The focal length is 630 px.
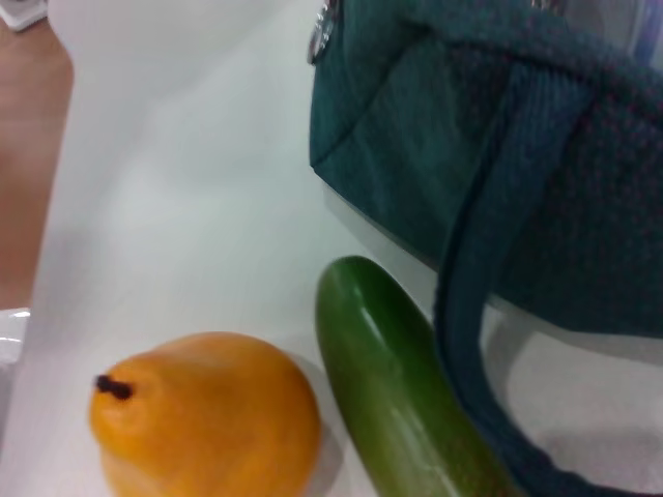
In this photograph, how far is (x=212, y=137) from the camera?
1.073ft

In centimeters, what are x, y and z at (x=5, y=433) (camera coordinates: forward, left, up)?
(26.0, 13.7, -7.5)

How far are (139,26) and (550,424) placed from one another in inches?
11.84

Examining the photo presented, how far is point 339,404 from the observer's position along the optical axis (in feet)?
0.801

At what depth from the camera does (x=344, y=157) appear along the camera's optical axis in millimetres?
230

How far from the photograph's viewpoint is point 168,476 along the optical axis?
0.593 feet

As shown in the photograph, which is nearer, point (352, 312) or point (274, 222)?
point (352, 312)

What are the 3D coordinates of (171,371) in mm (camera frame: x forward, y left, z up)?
(183, 49, -35)

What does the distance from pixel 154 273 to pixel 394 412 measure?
0.136 metres

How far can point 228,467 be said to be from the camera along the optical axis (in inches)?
7.55

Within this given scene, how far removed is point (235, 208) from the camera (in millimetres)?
308

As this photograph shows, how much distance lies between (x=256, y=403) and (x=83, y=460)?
9.9 centimetres

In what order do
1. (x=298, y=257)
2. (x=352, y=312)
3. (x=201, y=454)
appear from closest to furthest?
1. (x=201, y=454)
2. (x=352, y=312)
3. (x=298, y=257)

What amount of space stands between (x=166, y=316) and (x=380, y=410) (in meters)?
0.114

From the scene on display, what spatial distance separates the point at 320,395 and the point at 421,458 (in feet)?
0.214

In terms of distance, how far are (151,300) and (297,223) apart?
0.077m

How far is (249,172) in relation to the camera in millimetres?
318

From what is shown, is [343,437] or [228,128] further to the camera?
[228,128]

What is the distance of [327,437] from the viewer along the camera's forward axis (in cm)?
25.6

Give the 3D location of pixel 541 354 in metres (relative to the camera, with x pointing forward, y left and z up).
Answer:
(0.272, -0.087, -0.045)

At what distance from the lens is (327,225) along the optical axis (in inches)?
11.95

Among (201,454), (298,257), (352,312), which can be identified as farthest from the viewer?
(298,257)

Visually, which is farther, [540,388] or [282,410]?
[540,388]
